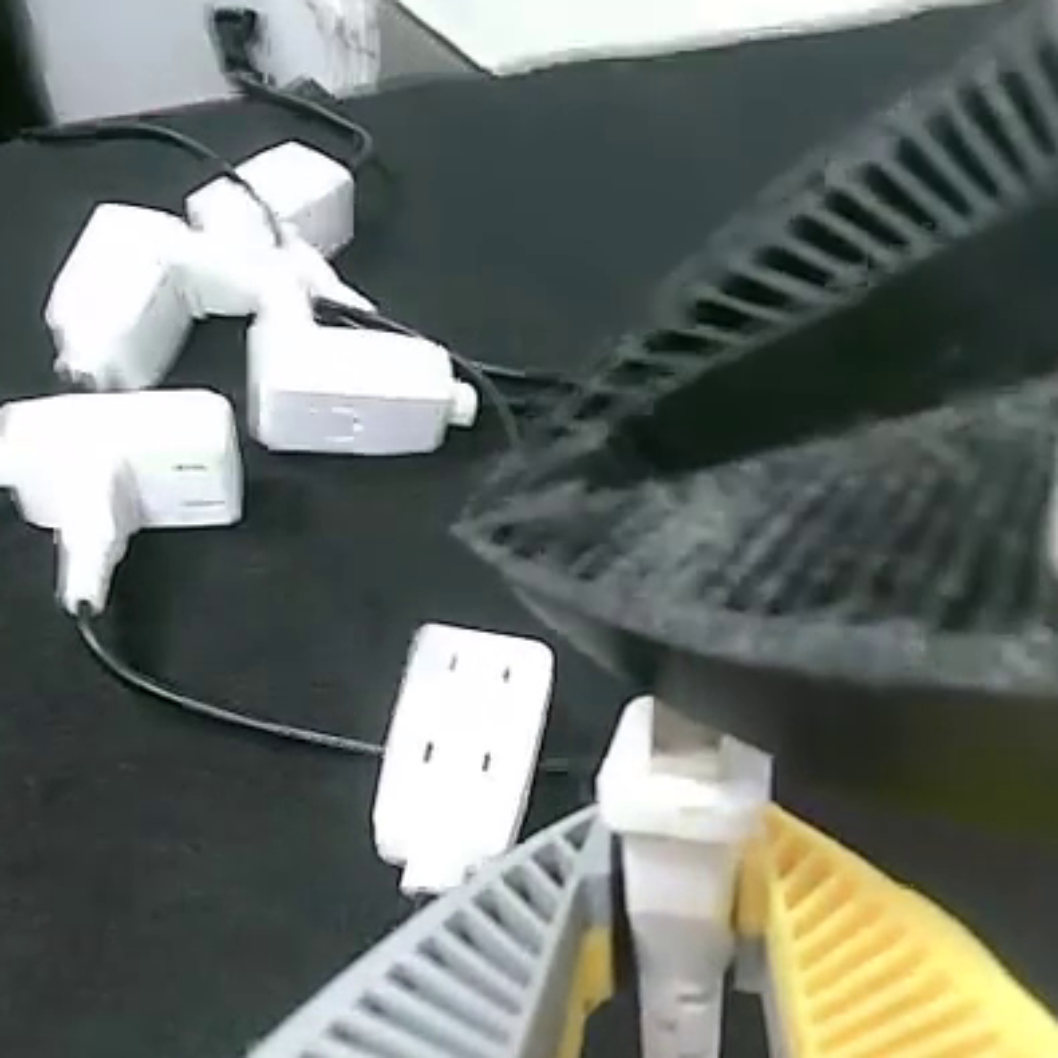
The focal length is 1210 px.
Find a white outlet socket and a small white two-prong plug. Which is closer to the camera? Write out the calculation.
White outlet socket: pixel (467, 751), depth: about 27.1 cm
Small white two-prong plug: pixel (673, 912), depth: about 11.9 cm
Comparison: 11.9 < 27.1
Closer to the camera: small white two-prong plug
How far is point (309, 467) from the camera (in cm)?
36.1
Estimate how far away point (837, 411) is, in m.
0.108
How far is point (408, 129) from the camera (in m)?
0.512
